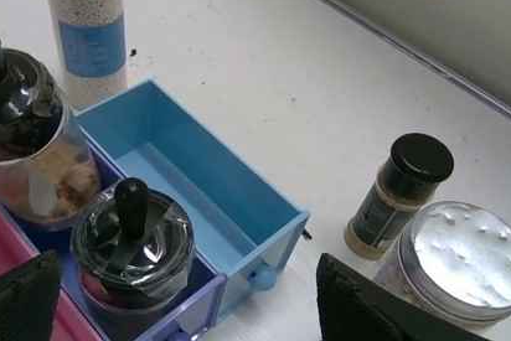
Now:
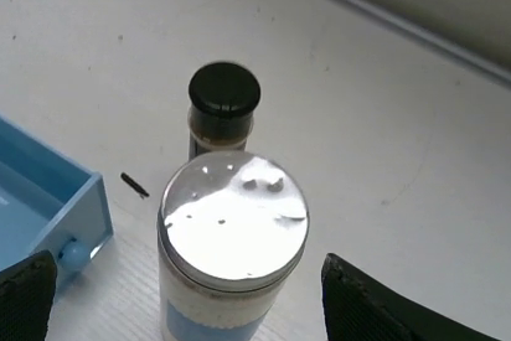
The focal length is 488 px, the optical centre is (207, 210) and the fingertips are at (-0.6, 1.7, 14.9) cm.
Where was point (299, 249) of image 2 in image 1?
out of view
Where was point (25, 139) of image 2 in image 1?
[238, 170]
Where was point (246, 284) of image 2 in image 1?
[477, 311]
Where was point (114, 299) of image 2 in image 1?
[278, 323]
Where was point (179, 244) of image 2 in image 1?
[426, 267]
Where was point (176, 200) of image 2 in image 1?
[422, 232]
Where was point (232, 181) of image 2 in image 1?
[469, 227]
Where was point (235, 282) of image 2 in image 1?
[469, 306]
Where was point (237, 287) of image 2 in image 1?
[467, 311]
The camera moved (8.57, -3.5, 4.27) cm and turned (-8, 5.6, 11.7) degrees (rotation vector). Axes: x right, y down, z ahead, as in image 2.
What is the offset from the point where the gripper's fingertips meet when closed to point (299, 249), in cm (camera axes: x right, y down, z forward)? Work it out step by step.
In image 1: out of view, so can't triangulate
Depth ≈ 18.0 cm
Right of the camera = (x - centre x) × depth / focal length = (299 - 207) × 18.0 / 488 = 3.4 cm
Down from the camera = (y - centre y) × depth / focal length = (249 - 210) × 18.0 / 488 = 1.4 cm
Offset = (right, down, depth) - fingertips = (3.4, 1.4, 18.0) - (-0.6, 1.7, 14.9) = (4.0, -0.3, 3.1) cm
Between the fingers? no
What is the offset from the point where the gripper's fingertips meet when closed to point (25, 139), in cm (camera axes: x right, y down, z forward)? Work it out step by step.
In image 1: (238, 170)
Lens distortion: small
With the camera's turn undone = (238, 170) rotated by (8, -5.6, -11.7) degrees = (175, 100)
Parallax in x = 175 - 25 = 150 px
Pixels from centre = 175 - 207 = -32 px
Depth = (focal length × move right - pixels from centre × move ahead) / parallax = (488 × 8.57 - (-32) × 4.27) / 150 = (4182.16 - (-136.64)) / 150 = 4318.8 / 150 = 28.8 cm
Right of the camera = (x - centre x) × depth / focal length = (25 - 207) × 28.8 / 488 = -10.7 cm
Down from the camera = (y - centre y) × depth / focal length = (139 - 210) × 28.8 / 488 = -4.2 cm
Offset = (right, down, depth) - fingertips = (-10.7, -4.2, 28.8) - (-0.6, 1.7, 14.9) = (-10.1, -5.9, 13.9) cm
Between the fingers? no
